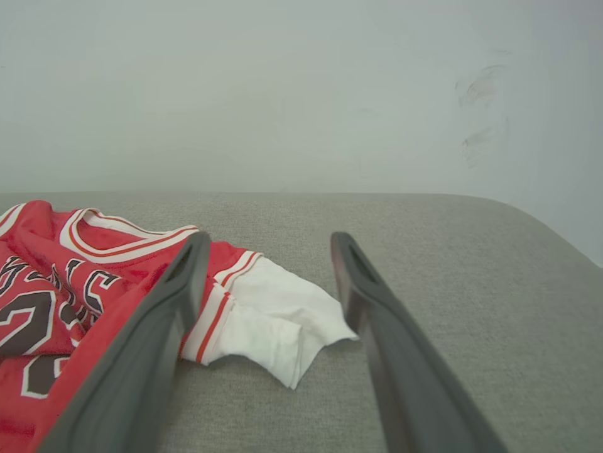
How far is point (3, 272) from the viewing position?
0.682 feet

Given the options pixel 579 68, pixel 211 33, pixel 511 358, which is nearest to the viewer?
pixel 511 358

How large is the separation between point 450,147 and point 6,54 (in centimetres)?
81.2

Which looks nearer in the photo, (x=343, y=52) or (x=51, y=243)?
(x=51, y=243)

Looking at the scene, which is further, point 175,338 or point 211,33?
point 211,33

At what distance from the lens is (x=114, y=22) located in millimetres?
447

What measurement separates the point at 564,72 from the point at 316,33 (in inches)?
16.53

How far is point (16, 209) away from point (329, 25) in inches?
19.73

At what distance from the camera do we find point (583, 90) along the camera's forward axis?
1.812ft

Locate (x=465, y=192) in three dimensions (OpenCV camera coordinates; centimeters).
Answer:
(32.6, -6.8, 64.6)

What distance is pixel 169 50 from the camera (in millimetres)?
475

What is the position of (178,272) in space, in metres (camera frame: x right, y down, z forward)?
(-0.037, 0.014, 0.088)

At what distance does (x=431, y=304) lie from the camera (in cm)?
25.7

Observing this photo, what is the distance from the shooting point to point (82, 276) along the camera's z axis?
0.194 m

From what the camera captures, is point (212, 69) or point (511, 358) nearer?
point (511, 358)

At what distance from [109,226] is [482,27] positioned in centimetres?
60.6

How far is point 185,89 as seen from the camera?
50.9 centimetres

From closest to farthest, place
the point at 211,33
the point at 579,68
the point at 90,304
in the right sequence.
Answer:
the point at 90,304
the point at 211,33
the point at 579,68

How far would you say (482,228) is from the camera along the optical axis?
1.208 ft

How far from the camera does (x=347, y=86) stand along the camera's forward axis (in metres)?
0.526

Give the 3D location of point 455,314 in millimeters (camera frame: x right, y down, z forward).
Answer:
(118, 68, 250)

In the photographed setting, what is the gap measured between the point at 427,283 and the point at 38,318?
0.960 feet

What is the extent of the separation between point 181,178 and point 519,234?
21.55 inches
